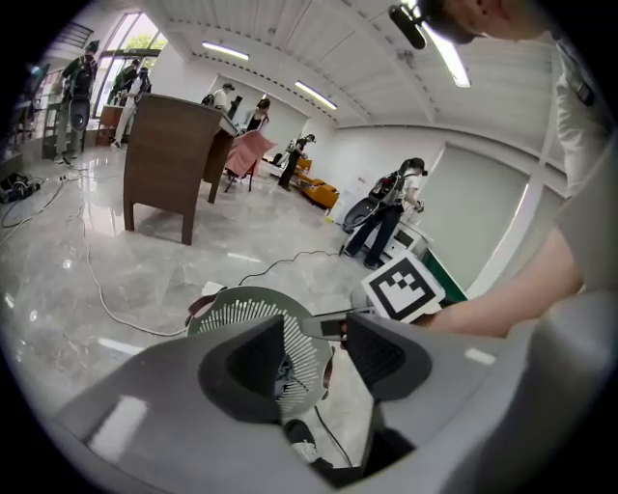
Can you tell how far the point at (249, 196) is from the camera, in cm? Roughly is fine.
193 centimeters
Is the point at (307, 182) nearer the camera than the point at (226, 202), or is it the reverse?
the point at (226, 202)
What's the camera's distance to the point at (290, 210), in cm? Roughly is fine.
226 centimeters
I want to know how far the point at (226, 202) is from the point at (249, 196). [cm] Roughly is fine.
55 centimeters
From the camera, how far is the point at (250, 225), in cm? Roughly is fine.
129 centimeters
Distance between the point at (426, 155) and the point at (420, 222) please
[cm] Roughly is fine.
130 centimeters
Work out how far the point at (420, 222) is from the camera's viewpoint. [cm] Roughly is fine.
205 centimeters
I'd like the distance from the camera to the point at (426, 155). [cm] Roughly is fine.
200 centimeters
